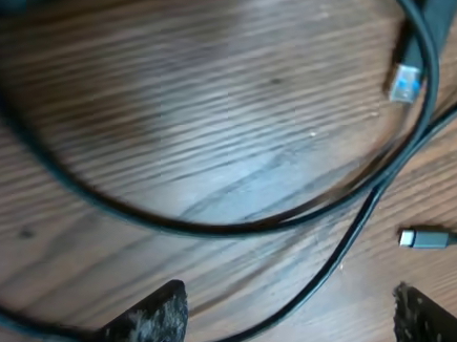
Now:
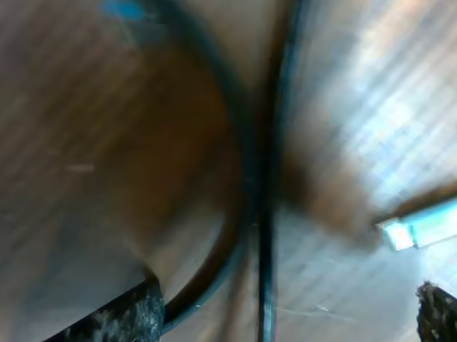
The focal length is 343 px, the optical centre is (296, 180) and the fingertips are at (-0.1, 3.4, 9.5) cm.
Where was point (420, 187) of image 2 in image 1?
[426, 216]
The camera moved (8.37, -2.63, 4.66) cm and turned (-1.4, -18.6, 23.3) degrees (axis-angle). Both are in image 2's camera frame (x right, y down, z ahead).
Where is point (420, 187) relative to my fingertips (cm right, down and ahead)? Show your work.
Match in image 1: (426, 216)
Lens distortion: small
Corrected for the turn = (426, 216) rotated by (1.4, 18.6, -23.3) degrees = (577, 123)
Shift in x = 577 − 420 = 157 px
Pixels from centre = 577 − 296 = 281 px
Depth = (focal length × move right − pixels from centre × move ahead) / shift = (343 × 8.37 − 281 × 4.66) / 157 = (2870.91 − 1309.46) / 157 = 1561.45 / 157 = 9.9 cm
Right of the camera = (x − centre x) × depth / focal length = (420 − 296) × 9.9 / 343 = 3.6 cm
Down from the camera = (y − centre y) × depth / focal length = (187 − 180) × 9.9 / 343 = 0.2 cm
Offset = (right, down, depth) − fingertips = (3.6, 0.2, 9.9) − (-0.1, 3.4, 9.5) = (3.7, -3.2, 0.4) cm
If I closed now, would that point be between the fingertips? no
